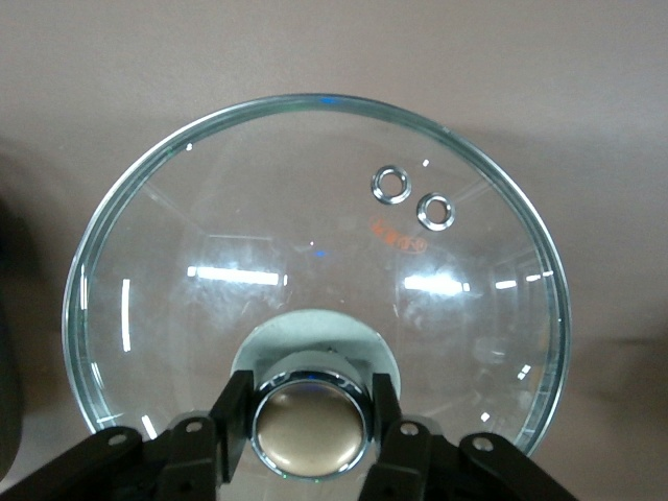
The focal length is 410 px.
How much farther away does pixel (49, 161) sit than pixel (294, 307) (millimeters)? Number only. Answer: 107
Is pixel (492, 75) less than 620 mm from the camera? (Y/N) Answer: Y
Check whether the distance from the camera to pixel (635, 326) is below 830 mm. (Y/N) Answer: Y
What distance is the table at (313, 52) from the camera at (millimeters)? Number only. Answer: 328
How far off is the table at (313, 52) from pixel (635, 326) (millimeters)? Number only. Answer: 385
